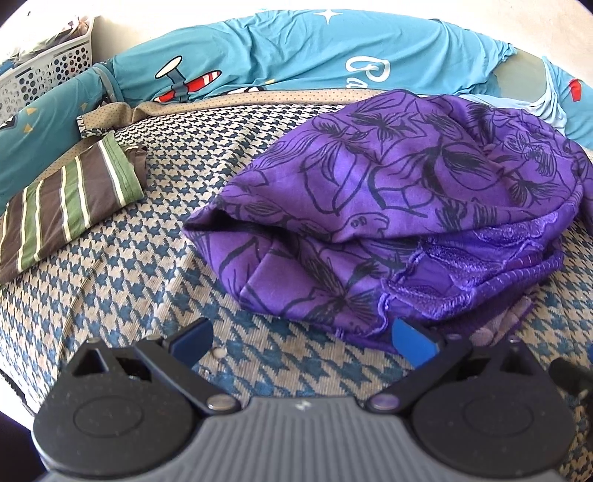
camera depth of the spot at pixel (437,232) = 17.1 centimeters
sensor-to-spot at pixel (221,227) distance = 17.5 centimeters
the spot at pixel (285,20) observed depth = 35.7 centimeters
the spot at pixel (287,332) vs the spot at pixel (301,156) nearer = the spot at pixel (287,332)
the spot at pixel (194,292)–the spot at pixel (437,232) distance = 17.5 centimeters
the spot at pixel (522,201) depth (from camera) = 19.3 centimeters
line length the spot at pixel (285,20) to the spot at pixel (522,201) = 46.6 centimeters
